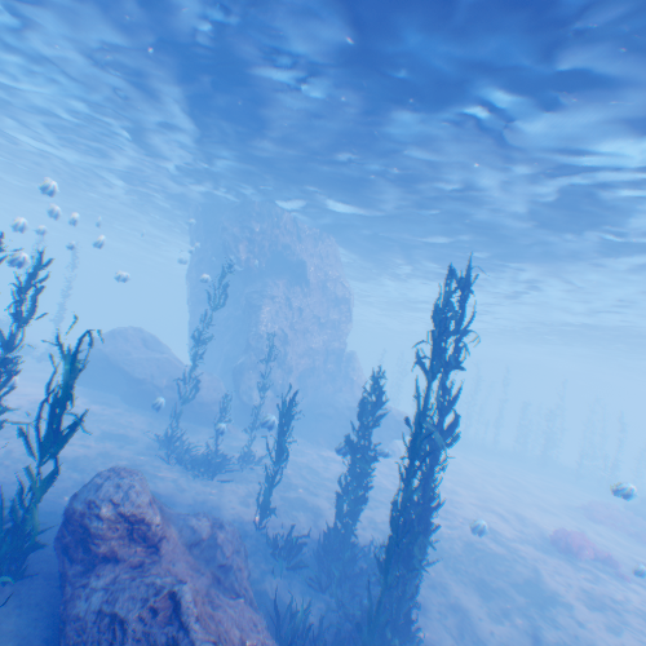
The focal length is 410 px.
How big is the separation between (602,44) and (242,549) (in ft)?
43.7

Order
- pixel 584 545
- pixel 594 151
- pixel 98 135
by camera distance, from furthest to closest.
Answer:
pixel 98 135
pixel 584 545
pixel 594 151

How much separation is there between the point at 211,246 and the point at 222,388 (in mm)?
9927

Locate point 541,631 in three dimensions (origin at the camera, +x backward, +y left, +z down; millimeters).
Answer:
(-11625, -5677, 8057)

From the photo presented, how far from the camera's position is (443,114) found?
40.2 feet

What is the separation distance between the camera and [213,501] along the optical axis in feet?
40.7

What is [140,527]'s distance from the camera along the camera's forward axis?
24.2ft

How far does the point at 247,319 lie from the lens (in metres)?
23.2

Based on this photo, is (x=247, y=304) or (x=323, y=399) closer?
(x=247, y=304)

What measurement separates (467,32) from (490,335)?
48265mm

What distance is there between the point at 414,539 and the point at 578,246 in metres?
16.3

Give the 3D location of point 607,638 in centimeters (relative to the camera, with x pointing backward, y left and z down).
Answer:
(-1170, -736, 821)

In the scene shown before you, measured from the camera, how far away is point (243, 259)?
23033 mm

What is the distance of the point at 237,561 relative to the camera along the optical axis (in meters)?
8.85

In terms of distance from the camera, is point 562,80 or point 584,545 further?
point 584,545

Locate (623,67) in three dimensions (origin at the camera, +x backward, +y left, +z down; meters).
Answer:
(-9.42, -6.51, -5.60)

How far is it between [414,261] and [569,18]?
20.2 meters

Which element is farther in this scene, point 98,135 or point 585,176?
point 98,135

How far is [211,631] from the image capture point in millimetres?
6126

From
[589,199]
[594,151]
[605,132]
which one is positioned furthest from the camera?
[589,199]

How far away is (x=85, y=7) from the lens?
10.7 meters

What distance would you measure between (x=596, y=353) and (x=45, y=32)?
176ft

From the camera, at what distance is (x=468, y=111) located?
11915mm
